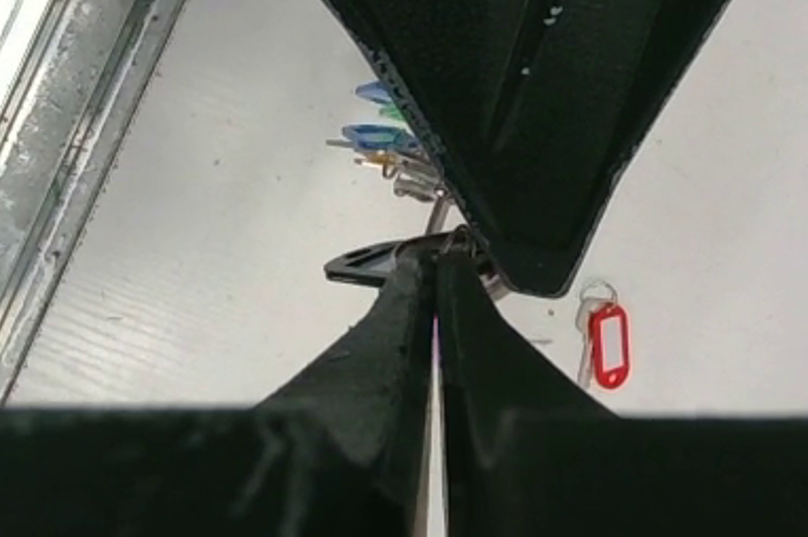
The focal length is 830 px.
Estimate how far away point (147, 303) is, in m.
0.376
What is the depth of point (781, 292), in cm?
48.9
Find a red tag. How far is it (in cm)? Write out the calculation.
Pixel: (608, 324)
Endpoints: (607, 303), (614, 387)
Span in pixels = √((614 − 607)² + (387 − 303)²) = 84 px
Physical span ≈ 4.9 cm
Depth = focal length × physical span / span in pixels = 830 × 4.9 / 84 = 48.4 cm
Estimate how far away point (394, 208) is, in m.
0.406
